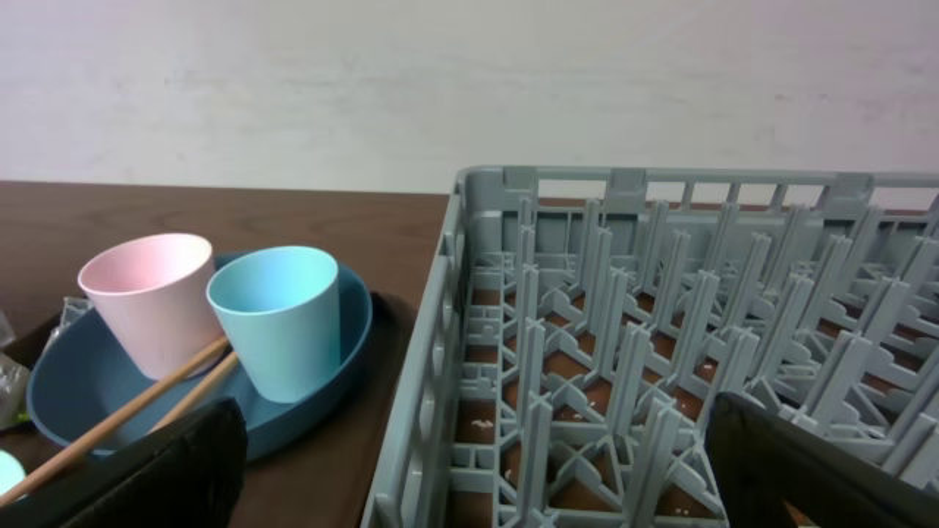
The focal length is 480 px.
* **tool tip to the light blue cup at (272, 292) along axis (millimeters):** 206
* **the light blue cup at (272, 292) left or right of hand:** left
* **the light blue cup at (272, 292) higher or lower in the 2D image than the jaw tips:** higher
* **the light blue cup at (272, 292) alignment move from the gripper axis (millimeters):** left 130, then down 79
